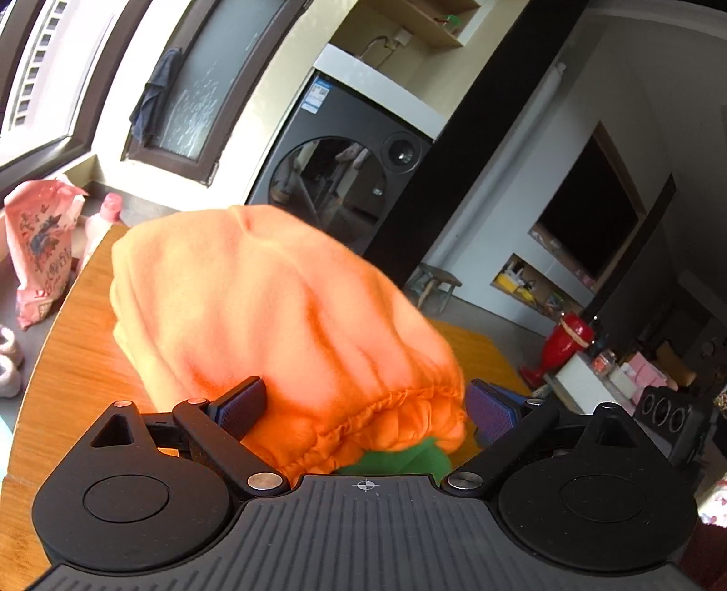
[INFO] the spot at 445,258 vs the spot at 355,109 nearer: the spot at 355,109
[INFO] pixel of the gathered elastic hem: 388,412
